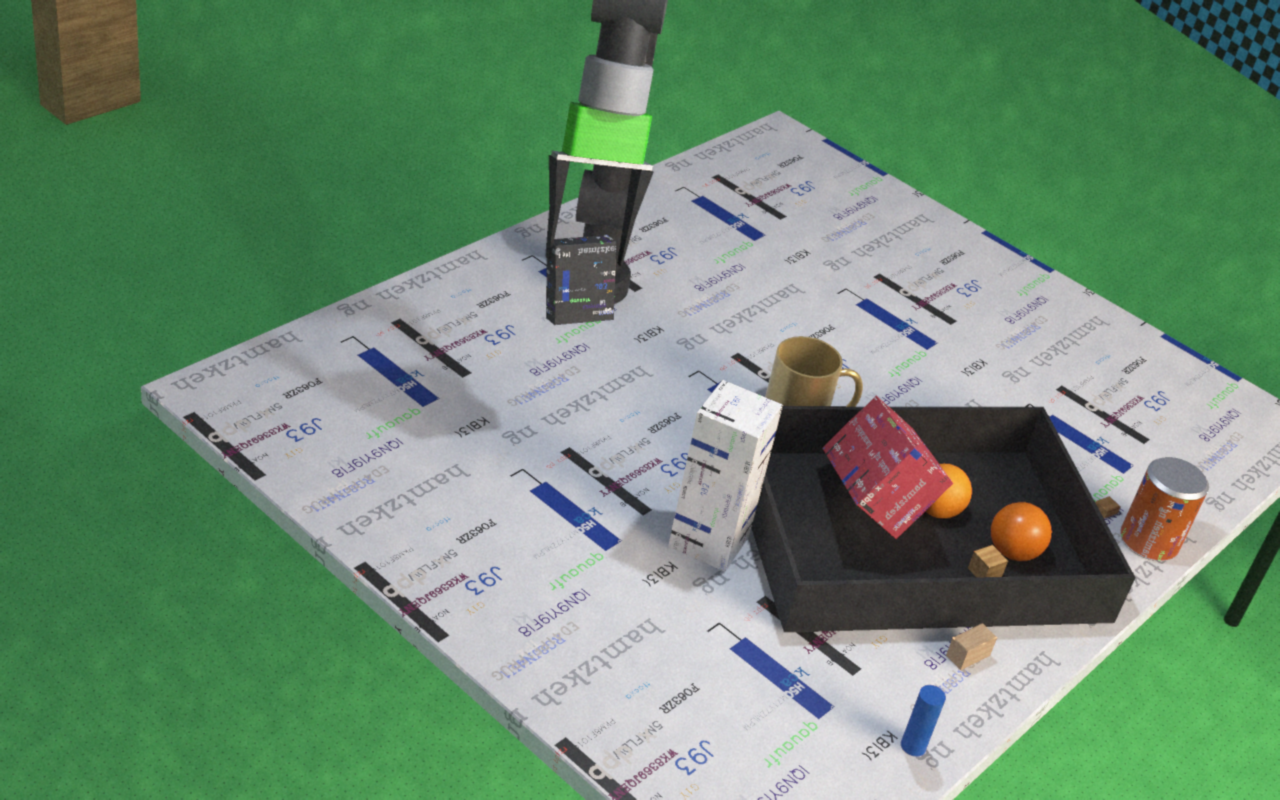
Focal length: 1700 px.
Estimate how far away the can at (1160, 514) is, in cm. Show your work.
Real size ≈ 12.6 cm
Edge pixels: (1141, 556), (1186, 461)
Apparent size = sqrt((1186 - 1141)^2 + (556 - 461)^2) = 105 px
Depth = focal length * real size / apparent size = 1700 * 12.6 / 105 = 204.0 cm
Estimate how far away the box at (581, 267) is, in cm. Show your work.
Real size ≈ 9.7 cm
Edge pixels: (581, 237), (581, 322)
Apparent size = 322 - 237 = 85 px
Depth = focal length * real size / apparent size = 1700 * 9.7 / 85 = 194.0 cm
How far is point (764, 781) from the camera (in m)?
1.710
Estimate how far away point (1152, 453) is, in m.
2.222
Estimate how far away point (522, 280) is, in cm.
231.8
